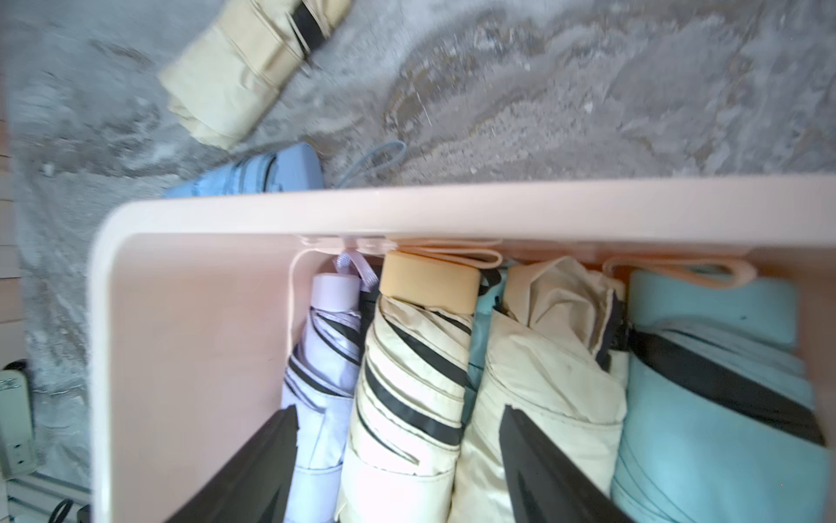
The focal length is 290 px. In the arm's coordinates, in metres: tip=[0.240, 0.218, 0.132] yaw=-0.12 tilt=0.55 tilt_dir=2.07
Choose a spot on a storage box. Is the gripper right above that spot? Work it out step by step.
Storage box: pixel (452, 207)
Where the gripper would land: (440, 364)
Error right in the picture ≈ 0.018 m
Error up in the picture ≈ 0.064 m
Picture right, in the arm's axes = (cos(yaw), sin(yaw)) = (cos(-0.12), sin(-0.12)) = (0.993, -0.120)
Picture up, in the arm's axes = (-sin(yaw), cos(yaw)) = (0.120, 0.993)
Move = error right × picture right + error up × picture up = 0.018 × (0.993, -0.120) + 0.064 × (0.120, 0.993) = (0.026, 0.061) m
Target = tip + move = (0.240, 0.218) + (0.026, 0.061) = (0.266, 0.279) m
Length of the move = √(0.026² + 0.061²) = 0.066 m
Lined up (within 0.02 m)? 0.066 ≥ 0.02, so no
